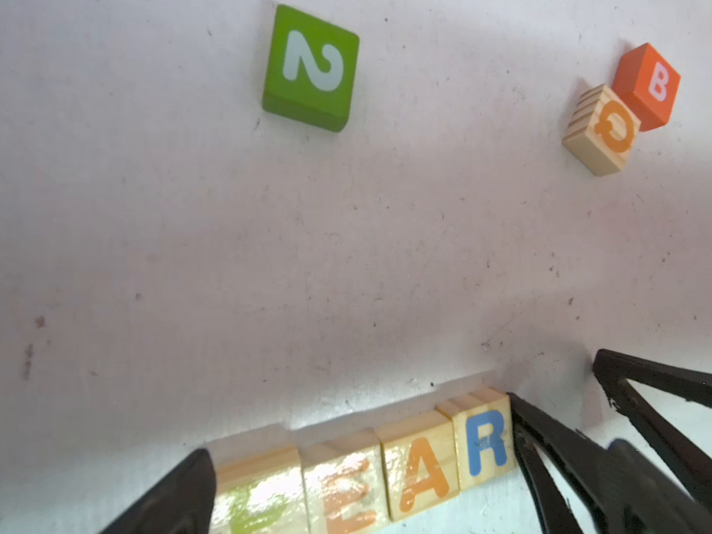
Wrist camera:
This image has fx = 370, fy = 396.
Checking the green painted cube against the block @ [478, 412], the one nearer my gripper is the block.
